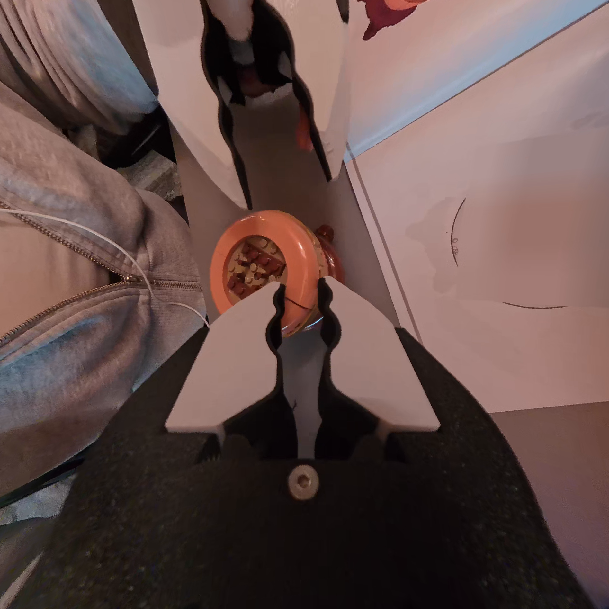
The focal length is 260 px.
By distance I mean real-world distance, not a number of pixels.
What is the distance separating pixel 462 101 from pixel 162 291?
0.983 ft

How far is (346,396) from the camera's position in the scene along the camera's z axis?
70 mm

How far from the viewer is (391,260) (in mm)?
187

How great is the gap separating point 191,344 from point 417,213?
16.6 centimetres

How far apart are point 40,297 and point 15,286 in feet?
0.047

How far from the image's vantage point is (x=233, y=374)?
2.99 inches

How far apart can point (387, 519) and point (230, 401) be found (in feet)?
0.141

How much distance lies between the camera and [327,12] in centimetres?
10.1

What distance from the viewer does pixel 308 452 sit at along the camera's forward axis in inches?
8.84

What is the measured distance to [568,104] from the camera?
0.459 ft

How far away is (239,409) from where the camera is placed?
6.7 cm

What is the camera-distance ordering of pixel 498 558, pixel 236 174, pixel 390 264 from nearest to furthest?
pixel 498 558
pixel 236 174
pixel 390 264

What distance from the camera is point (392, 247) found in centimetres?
18.6

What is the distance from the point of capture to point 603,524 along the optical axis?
13.9 cm

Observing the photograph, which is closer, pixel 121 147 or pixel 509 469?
pixel 509 469

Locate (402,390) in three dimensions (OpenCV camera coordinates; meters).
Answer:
(0.027, 0.024, 0.071)

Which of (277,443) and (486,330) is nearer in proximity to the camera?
(486,330)

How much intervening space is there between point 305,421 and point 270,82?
0.250 meters

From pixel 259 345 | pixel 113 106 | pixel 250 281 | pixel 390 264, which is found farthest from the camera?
pixel 113 106

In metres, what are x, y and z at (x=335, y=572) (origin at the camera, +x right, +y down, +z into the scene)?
(0.005, 0.041, 0.039)

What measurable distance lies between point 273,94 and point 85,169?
18.0 centimetres

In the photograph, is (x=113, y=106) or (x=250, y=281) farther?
(x=113, y=106)

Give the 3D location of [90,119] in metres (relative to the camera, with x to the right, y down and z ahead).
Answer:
(-0.232, -0.201, 0.282)
